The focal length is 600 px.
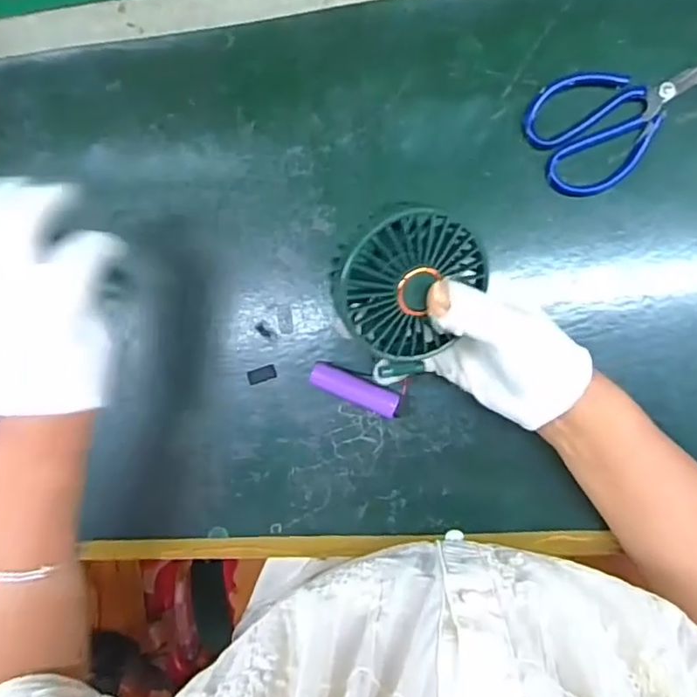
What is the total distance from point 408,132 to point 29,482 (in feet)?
1.133

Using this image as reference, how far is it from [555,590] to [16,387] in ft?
1.086

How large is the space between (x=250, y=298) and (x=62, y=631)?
0.257 meters

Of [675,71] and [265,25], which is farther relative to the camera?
[265,25]

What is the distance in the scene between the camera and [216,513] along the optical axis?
46.4 cm

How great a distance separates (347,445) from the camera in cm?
44.8

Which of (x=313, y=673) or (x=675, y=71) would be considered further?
(x=675, y=71)

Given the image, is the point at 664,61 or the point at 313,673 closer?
the point at 313,673

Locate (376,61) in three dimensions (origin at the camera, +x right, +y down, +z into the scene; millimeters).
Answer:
(21, -206, 433)

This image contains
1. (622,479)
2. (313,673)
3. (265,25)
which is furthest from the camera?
(265,25)

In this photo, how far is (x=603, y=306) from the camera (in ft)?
1.368

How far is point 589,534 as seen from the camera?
1.391 feet

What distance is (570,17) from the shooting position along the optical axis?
1.376ft

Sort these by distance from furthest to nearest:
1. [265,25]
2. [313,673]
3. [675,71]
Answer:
1. [265,25]
2. [675,71]
3. [313,673]

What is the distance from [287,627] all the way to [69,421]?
0.188 m

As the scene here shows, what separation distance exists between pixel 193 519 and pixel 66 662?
0.123 m

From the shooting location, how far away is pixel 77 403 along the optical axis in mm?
371

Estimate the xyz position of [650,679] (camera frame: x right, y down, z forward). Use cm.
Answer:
(13.7, 15.0, 27.0)

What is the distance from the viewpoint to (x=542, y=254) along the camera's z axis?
424 mm

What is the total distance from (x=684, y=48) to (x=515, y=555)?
353mm

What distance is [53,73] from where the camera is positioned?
0.479 meters

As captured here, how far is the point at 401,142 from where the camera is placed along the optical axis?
435 mm

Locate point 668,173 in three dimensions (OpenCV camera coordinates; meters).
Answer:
(0.219, -0.120, 0.410)
